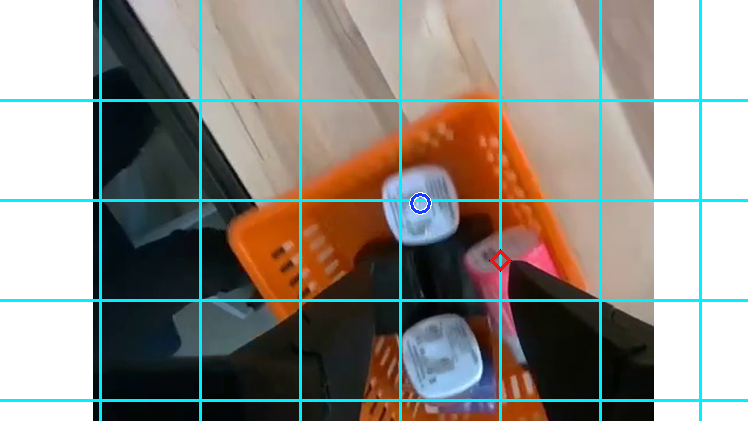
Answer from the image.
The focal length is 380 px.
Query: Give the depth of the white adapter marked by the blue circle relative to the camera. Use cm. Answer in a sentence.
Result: I'd say 15.4 centimetres.
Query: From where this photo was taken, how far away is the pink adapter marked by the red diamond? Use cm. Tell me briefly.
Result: Estimated at 14.1 centimetres.
